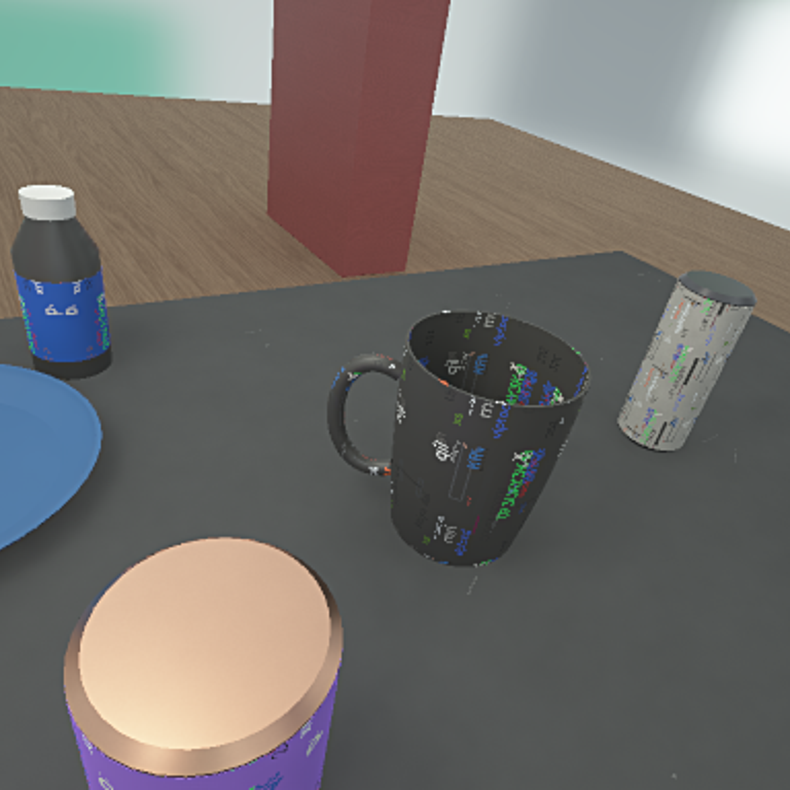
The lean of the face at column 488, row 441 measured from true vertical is 2 deg.
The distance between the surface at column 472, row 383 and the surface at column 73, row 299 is 269 mm.
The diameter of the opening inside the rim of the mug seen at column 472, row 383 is 94 mm.
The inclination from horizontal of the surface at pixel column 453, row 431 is 88 deg.
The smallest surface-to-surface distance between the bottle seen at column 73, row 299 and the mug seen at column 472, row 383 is 195 mm.
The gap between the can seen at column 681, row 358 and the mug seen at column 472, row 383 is 135 mm.
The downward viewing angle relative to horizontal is 33 deg.
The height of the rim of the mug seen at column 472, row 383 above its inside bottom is 111 mm.
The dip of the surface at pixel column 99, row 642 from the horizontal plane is 0 deg.
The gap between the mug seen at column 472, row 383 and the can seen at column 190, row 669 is 111 mm.
